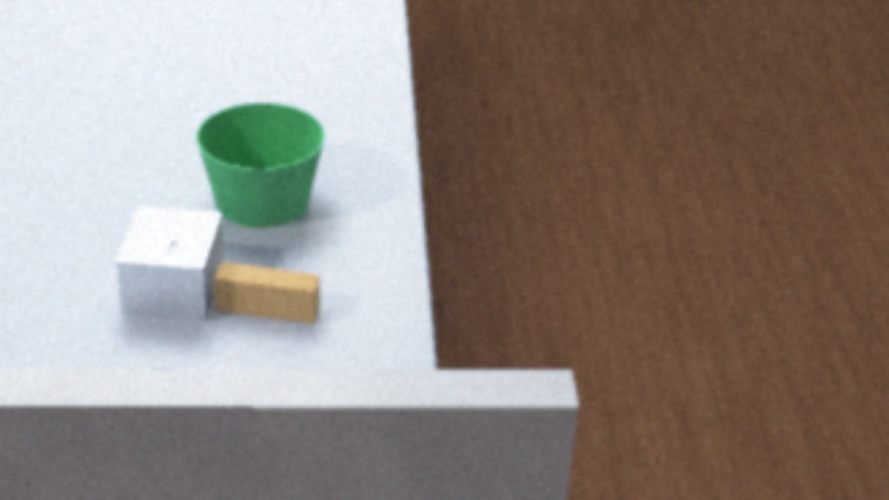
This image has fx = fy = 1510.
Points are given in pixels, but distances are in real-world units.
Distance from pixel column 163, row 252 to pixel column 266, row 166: 20.1 cm
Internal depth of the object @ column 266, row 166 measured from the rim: 6.1 cm
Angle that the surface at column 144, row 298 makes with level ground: 90 deg
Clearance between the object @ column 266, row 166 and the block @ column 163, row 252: 4.5 cm
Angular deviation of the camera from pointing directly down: 54 deg
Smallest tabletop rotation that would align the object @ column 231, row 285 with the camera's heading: 84 deg
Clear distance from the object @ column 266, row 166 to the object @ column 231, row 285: 8.4 cm
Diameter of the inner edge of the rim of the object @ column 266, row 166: 10.3 cm
